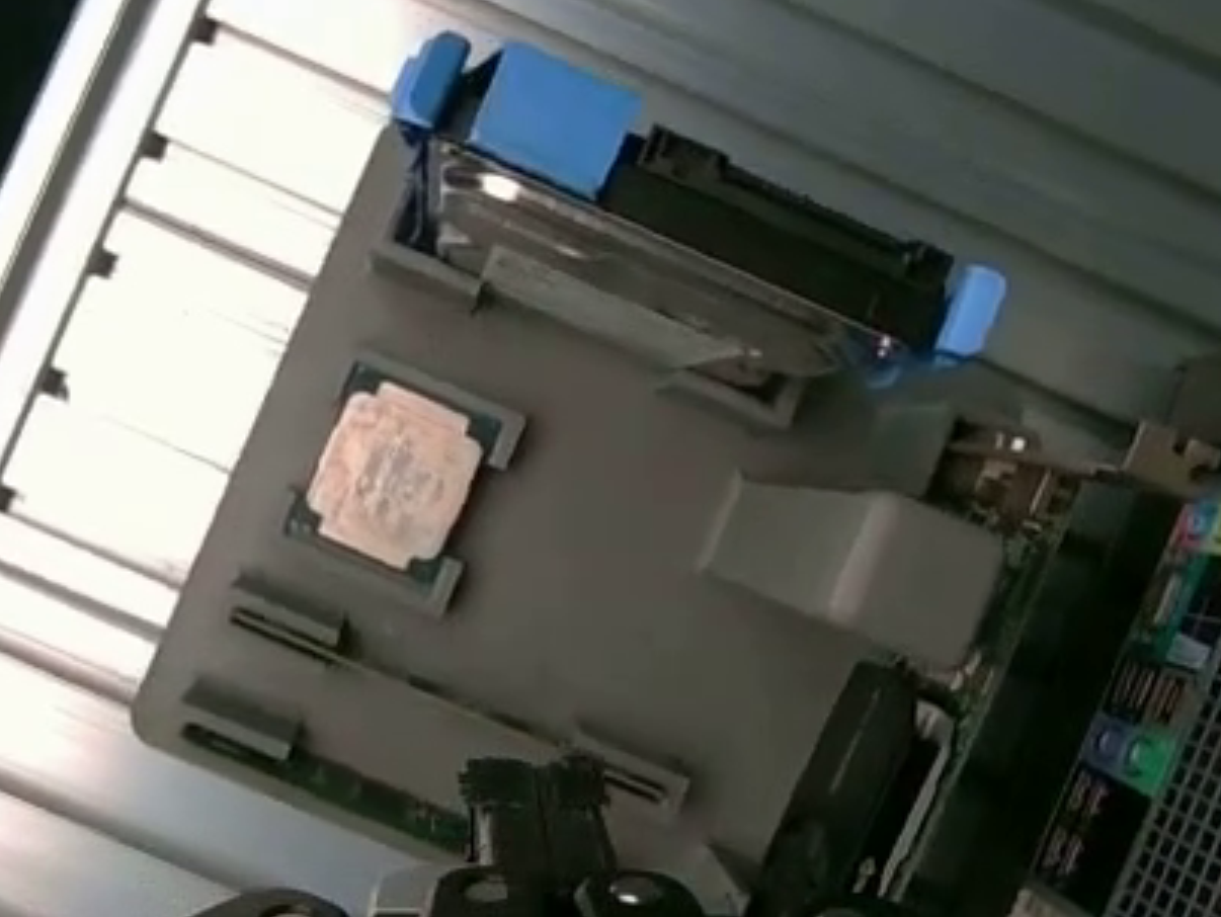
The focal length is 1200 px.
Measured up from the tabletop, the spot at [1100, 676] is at 0.015 metres.
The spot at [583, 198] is 0.156 metres above the tabletop.
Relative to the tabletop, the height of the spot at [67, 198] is 0.000 metres.
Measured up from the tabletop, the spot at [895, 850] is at 0.080 metres.
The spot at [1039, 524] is 0.078 metres above the tabletop.
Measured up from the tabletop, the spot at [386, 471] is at 0.022 metres.
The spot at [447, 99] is 0.160 metres above the tabletop.
